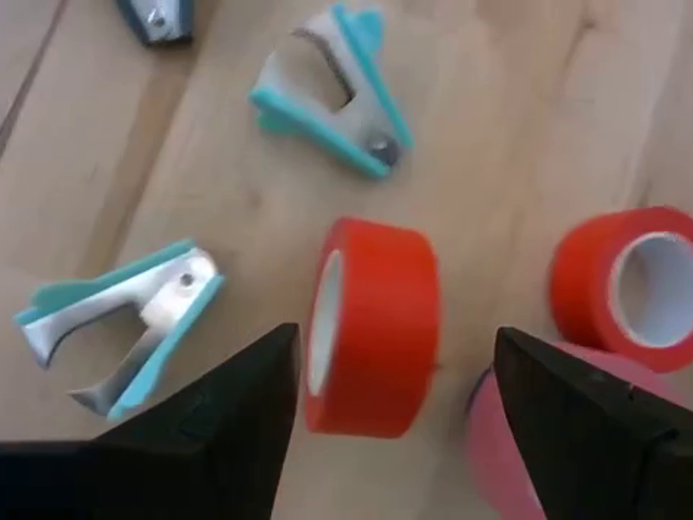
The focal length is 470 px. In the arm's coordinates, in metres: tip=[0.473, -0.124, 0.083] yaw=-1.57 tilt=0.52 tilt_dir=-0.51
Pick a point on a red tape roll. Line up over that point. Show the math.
Red tape roll: pixel (374, 347)
Where the gripper would land: (392, 344)
Offset right in the picture ≈ -0.004 m
Offset up in the picture ≈ 0.000 m
Picture right, in the arm's axes = (cos(yaw), sin(yaw)) = (cos(-1.57), sin(-1.57)) = (0.001, -1.000)
Picture up, in the arm's axes = (-sin(yaw), cos(yaw)) = (1.000, 0.001)
Move = offset right × picture right + offset up × picture up = -0.004 × (0.001, -1.000) + 0.000 × (1.000, 0.001) = (0.000, 0.004) m
Target = tip + move = (0.473, -0.124) + (0.000, 0.004) = (0.473, -0.120) m
Length of the move = √(0.000² + 0.004²) = 0.004 m
Lined up before moving (within 0.02 m)? 0.004 < 0.02, so yes
